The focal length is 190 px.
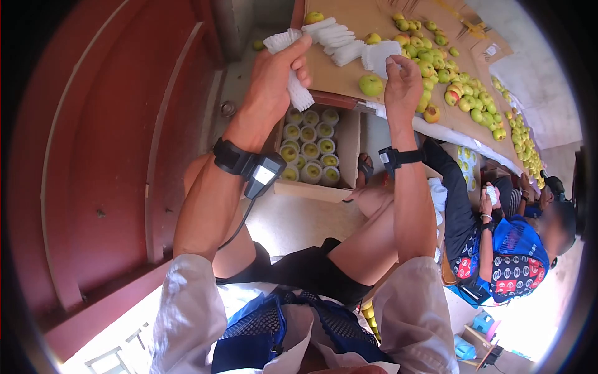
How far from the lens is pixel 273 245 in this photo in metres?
0.79

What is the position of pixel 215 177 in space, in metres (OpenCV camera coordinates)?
(-0.108, -0.021, 0.235)

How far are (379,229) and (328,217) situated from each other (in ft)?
1.47

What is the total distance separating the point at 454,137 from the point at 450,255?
19.50 inches

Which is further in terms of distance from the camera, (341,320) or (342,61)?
(342,61)

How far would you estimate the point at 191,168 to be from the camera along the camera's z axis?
292 millimetres

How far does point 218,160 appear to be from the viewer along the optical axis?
0.23 meters

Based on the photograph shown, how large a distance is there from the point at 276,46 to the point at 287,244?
731 millimetres

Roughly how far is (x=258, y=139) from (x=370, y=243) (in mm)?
325

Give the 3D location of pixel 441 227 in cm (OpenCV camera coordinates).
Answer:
(62.4, 14.9, 64.7)

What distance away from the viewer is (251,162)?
245 millimetres

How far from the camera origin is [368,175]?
0.81m

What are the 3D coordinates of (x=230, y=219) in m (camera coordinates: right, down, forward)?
(-0.102, 0.039, 0.278)

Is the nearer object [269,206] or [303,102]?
[303,102]

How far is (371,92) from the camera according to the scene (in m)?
0.41

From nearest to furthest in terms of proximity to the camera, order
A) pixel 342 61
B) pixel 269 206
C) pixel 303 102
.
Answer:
1. pixel 303 102
2. pixel 342 61
3. pixel 269 206

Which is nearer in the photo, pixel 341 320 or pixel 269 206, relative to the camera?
pixel 341 320

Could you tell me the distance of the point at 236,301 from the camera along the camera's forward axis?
0.39 meters

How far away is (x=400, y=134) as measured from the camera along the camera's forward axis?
0.28 metres

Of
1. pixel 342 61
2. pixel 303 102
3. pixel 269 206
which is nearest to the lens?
pixel 303 102

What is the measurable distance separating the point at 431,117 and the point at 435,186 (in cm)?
36.4

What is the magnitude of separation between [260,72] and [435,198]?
808mm

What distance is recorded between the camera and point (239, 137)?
221 millimetres
